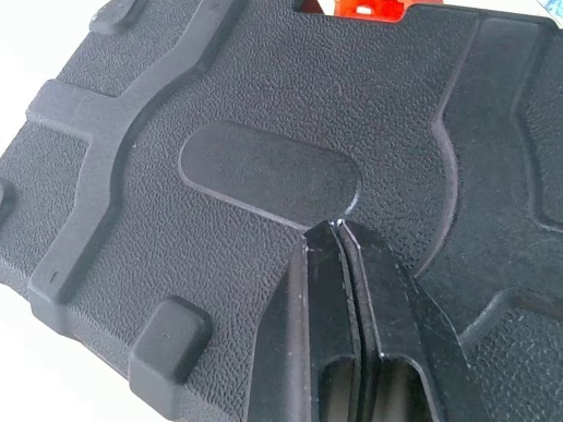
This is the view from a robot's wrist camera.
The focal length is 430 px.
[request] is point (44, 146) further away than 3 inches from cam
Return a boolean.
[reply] True
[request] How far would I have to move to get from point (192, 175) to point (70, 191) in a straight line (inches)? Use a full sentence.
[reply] Point (192, 175) and point (70, 191) sit about 2.0 inches from each other.
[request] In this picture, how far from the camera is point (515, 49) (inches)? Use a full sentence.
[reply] The picture puts point (515, 49) at a depth of 4.3 inches.
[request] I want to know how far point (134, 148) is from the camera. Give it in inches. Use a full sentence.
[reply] Point (134, 148) appears at a camera distance of 5.6 inches.
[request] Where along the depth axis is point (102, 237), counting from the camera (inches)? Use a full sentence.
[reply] The distance between the lens and point (102, 237) is 5.3 inches.
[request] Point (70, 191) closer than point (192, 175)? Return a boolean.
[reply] False
